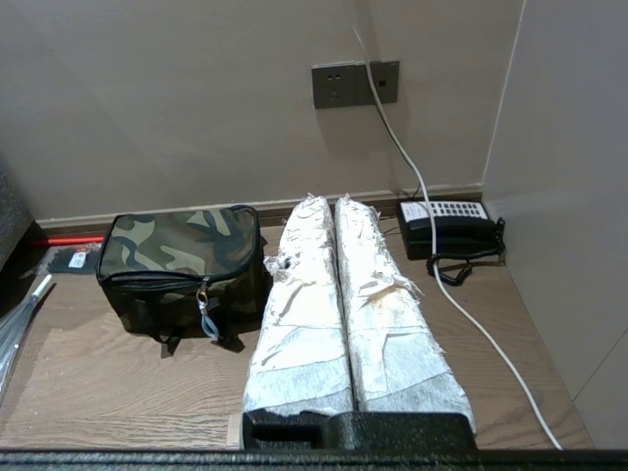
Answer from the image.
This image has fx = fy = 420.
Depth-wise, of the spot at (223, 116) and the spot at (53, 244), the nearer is the spot at (223, 116).
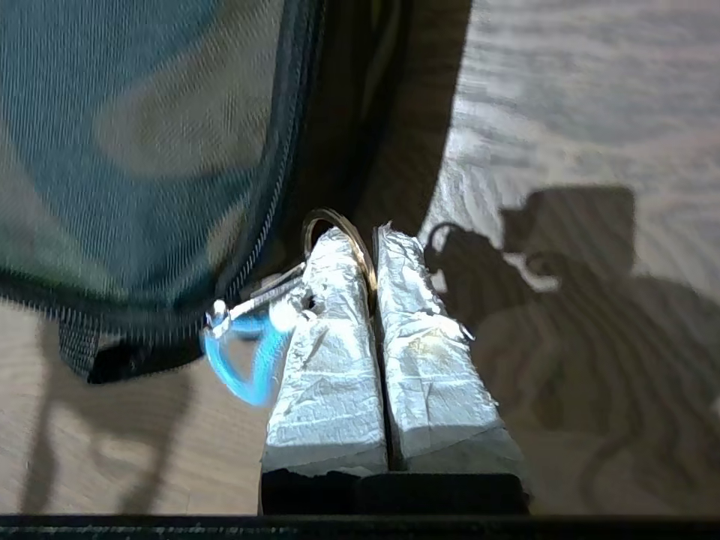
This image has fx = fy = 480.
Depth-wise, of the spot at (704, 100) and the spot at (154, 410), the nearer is the spot at (704, 100).
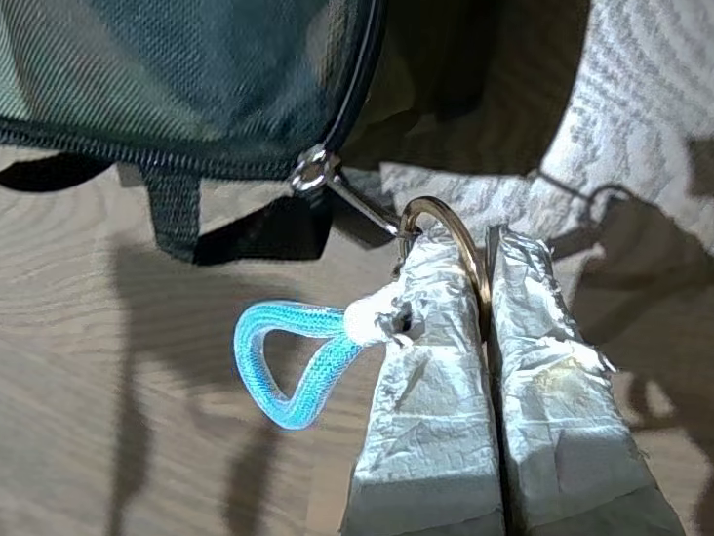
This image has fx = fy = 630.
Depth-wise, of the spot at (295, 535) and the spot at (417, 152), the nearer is the spot at (417, 152).
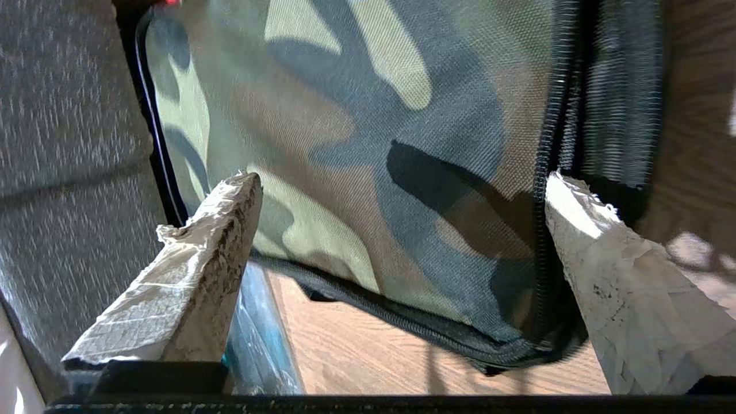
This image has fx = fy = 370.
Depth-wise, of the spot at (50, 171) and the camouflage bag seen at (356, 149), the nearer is the camouflage bag seen at (356, 149).
